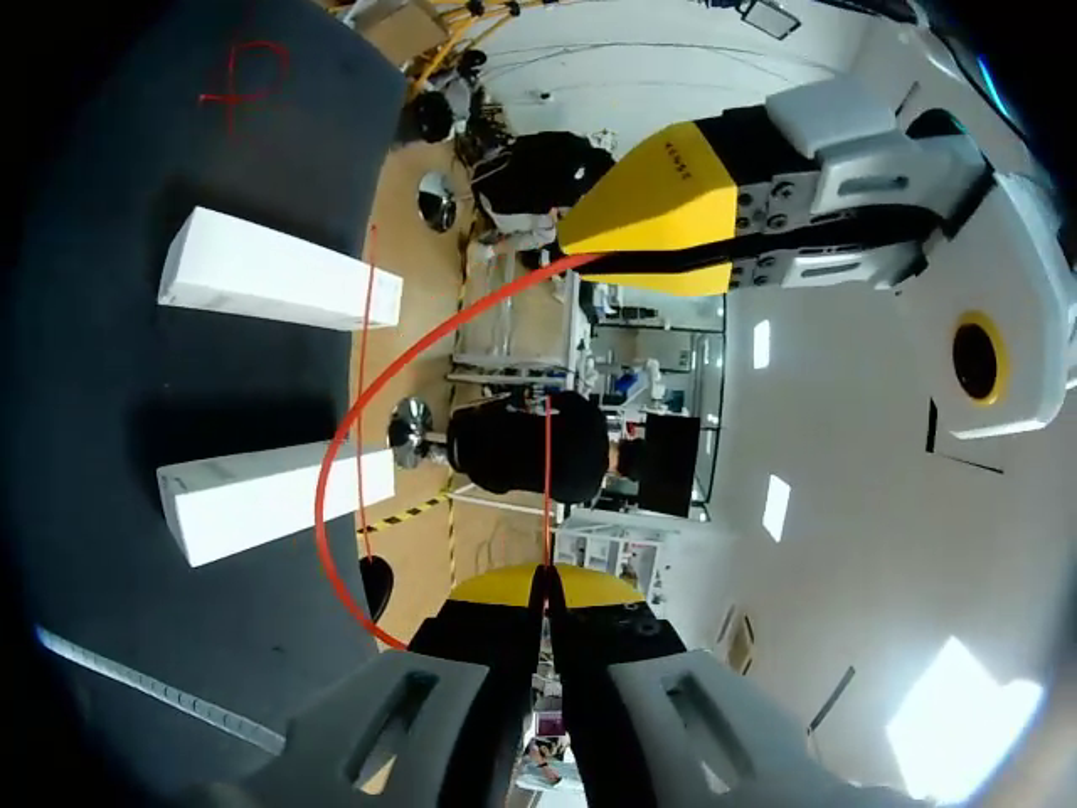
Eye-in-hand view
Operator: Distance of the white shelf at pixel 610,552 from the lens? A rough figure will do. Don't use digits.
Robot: Four hundred twenty-eight centimetres.
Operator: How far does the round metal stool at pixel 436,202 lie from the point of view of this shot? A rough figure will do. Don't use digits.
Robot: One hundred sixty centimetres.
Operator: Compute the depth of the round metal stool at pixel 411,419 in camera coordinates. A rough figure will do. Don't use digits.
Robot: One hundred seventy-four centimetres.
